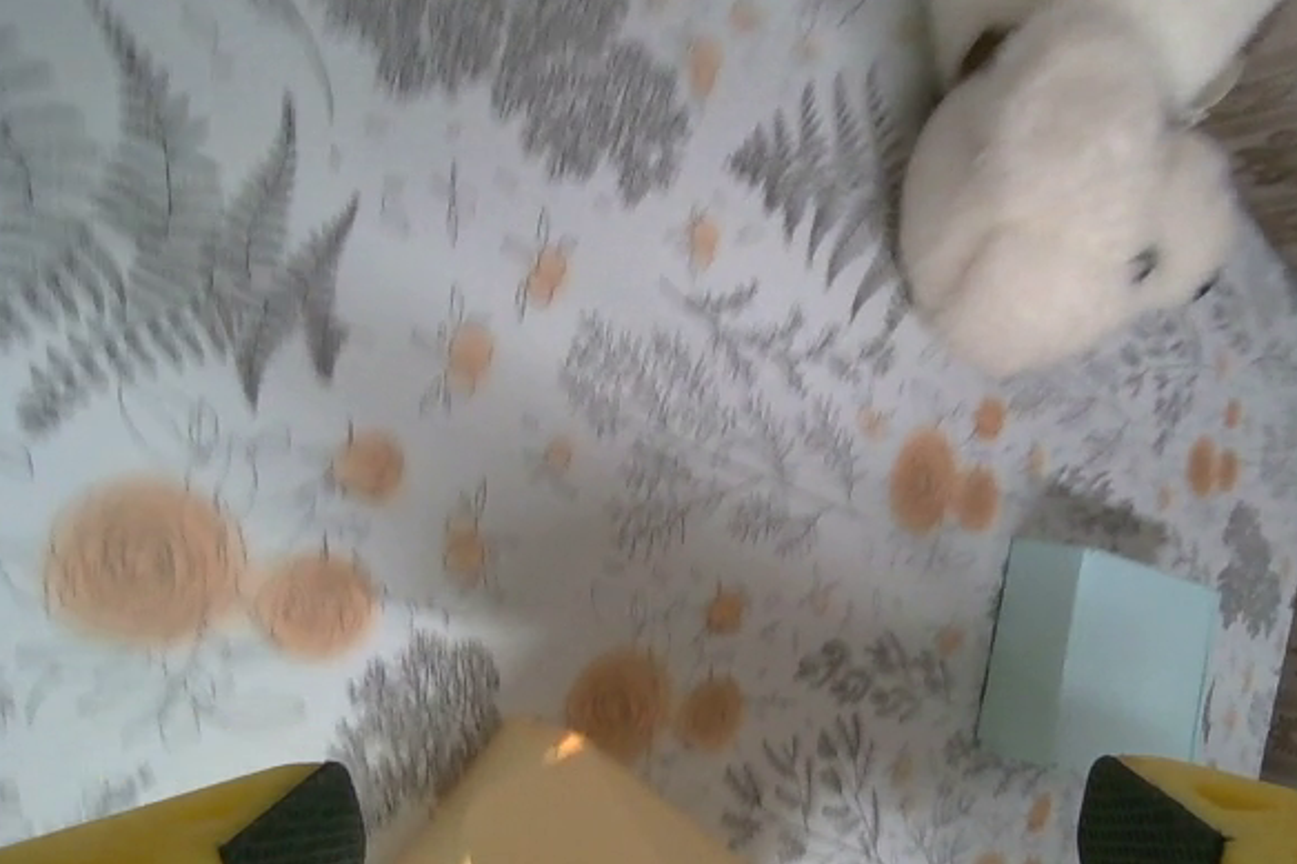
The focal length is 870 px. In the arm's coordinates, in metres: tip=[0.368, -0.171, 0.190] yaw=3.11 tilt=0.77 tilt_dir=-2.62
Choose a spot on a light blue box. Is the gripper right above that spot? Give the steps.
Light blue box: pixel (1098, 671)
Where the gripper would land: (297, 583)
Gap right in the picture ≈ 0.338 m
Gap up in the picture ≈ -0.081 m
Picture right, in the arm's axes = (cos(yaw), sin(yaw)) = (cos(3.11), sin(3.11)) = (-1.000, 0.032)
Picture up, in the arm's axes = (-sin(yaw), cos(yaw)) = (-0.032, -1.000)
Move = gap right × picture right + gap up × picture up = 0.338 × (-1.000, 0.032) + (-0.081) × (-0.032, -1.000) = (-0.335, 0.092) m
Target = tip + move = (0.368, -0.171) + (-0.335, 0.092) = (0.033, -0.079) m
Length of the move = √((-0.335)² + 0.092²) = 0.347 m
Lined up (within 0.02 m)? 0.347 ≥ 0.02, so no
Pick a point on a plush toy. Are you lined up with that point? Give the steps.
Plush toy: pixel (1067, 198)
Where the gripper would land: (297, 583)
Gap right in the picture ≈ 0.219 m
Gap up in the picture ≈ 0.112 m
Picture right, in the arm's axes = (cos(yaw), sin(yaw)) = (cos(3.11), sin(3.11)) = (-1.000, 0.032)
Picture up, in the arm's axes = (-sin(yaw), cos(yaw)) = (-0.032, -1.000)
Move = gap right × picture right + gap up × picture up = 0.219 × (-1.000, 0.032) + 0.112 × (-0.032, -1.000) = (-0.223, -0.105) m
Target = tip + move = (0.368, -0.171) + (-0.223, -0.105) = (0.145, -0.276) m
Length of the move = √((-0.223)² + (-0.105)²) = 0.246 m
Lined up (within 0.02 m)? 0.246 ≥ 0.02, so no
